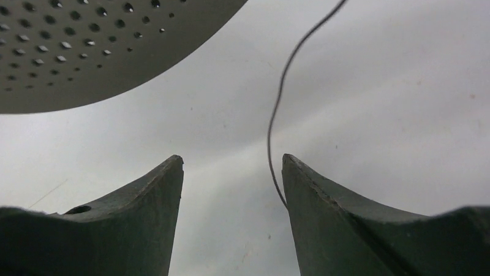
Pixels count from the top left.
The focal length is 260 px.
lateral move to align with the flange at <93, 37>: 1.4 inches to the left
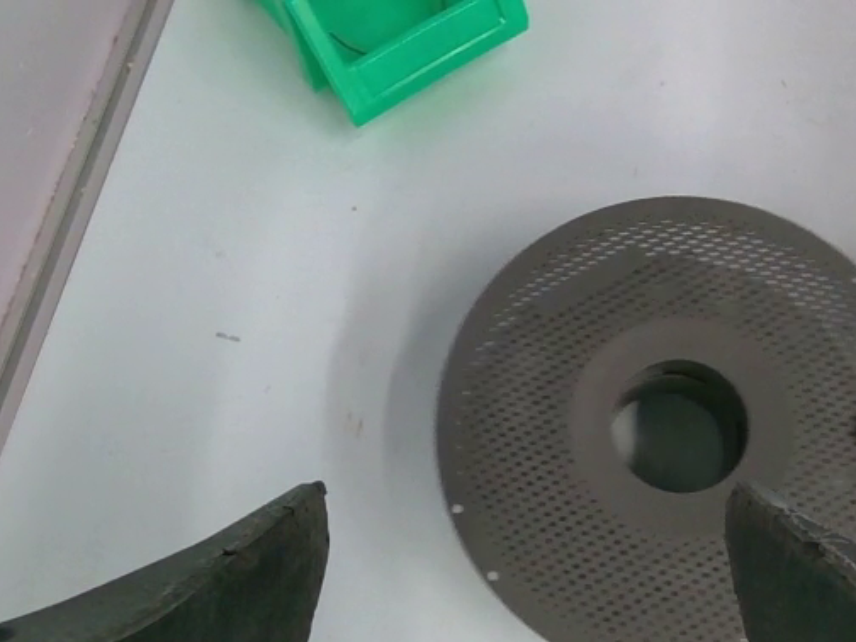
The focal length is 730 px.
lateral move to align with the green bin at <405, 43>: 2.6 inches to the left
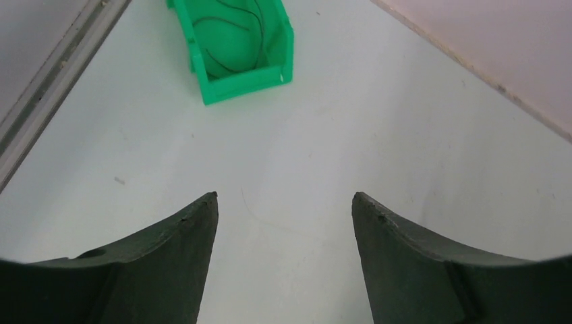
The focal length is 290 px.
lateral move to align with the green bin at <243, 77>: 2.1 inches to the left
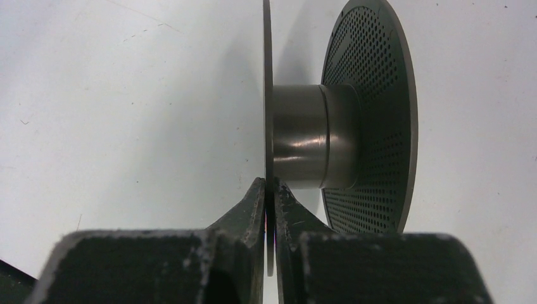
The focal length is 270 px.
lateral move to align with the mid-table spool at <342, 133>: 1.9 inches to the right
